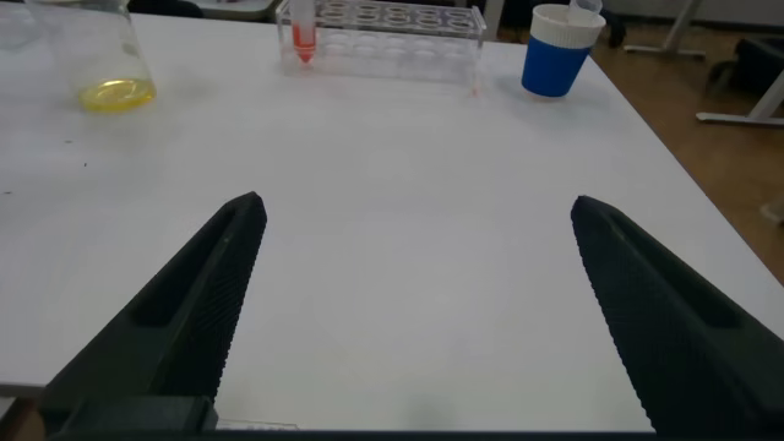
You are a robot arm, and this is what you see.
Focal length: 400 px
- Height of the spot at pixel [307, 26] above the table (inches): 2.2
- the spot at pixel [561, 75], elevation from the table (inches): 1.4
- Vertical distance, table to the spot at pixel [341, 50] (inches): 1.0
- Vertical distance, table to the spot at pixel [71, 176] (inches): 0.0
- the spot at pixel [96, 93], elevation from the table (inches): 0.8
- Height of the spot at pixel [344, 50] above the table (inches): 1.0
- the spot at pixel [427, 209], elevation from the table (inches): 0.0
